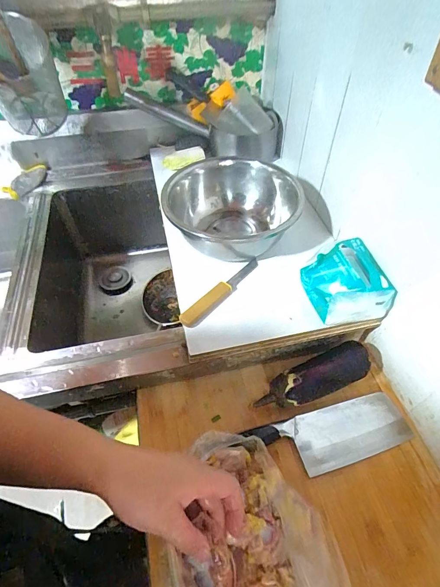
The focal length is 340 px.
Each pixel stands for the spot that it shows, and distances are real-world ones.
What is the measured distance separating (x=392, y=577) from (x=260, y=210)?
0.553 metres

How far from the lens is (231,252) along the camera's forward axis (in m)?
0.565

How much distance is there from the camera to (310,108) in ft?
2.047

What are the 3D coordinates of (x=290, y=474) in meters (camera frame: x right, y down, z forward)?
(0.092, 0.236, 0.441)

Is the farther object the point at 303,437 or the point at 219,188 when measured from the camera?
the point at 219,188

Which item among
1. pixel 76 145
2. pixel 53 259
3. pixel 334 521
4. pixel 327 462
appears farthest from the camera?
pixel 53 259

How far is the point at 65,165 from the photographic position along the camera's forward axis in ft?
2.769

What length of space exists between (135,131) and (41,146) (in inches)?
8.93

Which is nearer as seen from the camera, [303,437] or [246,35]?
[303,437]

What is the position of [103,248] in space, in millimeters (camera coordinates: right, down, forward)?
(-328, -128, 954)

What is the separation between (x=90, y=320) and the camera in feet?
2.745

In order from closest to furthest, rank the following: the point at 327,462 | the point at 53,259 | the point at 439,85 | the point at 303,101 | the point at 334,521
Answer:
the point at 439,85 < the point at 334,521 < the point at 327,462 < the point at 303,101 < the point at 53,259

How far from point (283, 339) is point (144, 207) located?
22.38 inches

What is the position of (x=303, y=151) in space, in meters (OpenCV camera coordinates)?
(0.169, -0.286, 0.683)

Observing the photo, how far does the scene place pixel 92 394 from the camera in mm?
491

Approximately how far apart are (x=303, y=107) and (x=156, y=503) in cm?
68.2

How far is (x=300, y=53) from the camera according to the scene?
2.052 feet

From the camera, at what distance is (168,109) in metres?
0.785

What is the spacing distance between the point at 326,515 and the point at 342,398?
161mm

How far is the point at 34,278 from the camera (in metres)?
0.854

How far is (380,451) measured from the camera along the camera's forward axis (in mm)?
467

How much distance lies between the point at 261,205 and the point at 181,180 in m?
0.156

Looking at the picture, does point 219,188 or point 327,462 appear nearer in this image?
point 327,462
